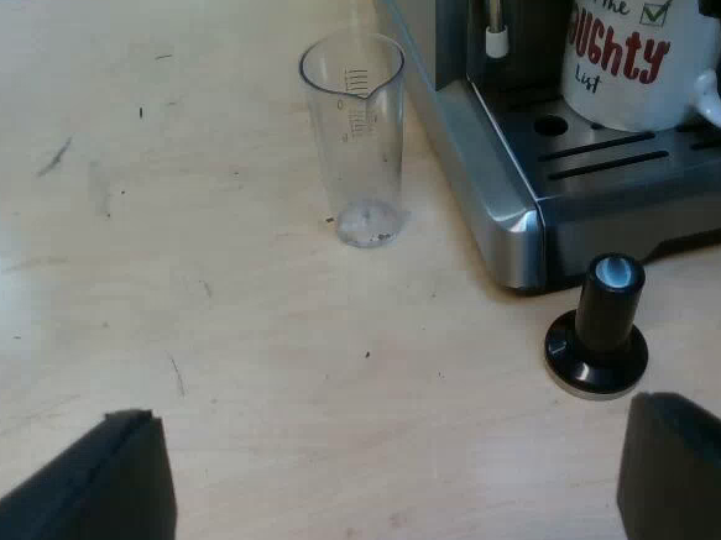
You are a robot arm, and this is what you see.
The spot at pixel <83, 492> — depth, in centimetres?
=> Around 8.9 centimetres.
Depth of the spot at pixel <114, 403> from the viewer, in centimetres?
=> Around 38.8 centimetres.
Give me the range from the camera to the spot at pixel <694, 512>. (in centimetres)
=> Around 9.5 centimetres.
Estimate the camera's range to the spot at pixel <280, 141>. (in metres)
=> Around 0.515 metres.
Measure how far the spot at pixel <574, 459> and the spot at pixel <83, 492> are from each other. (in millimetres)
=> Around 295 millimetres.
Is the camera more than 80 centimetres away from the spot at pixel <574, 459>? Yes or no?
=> No.
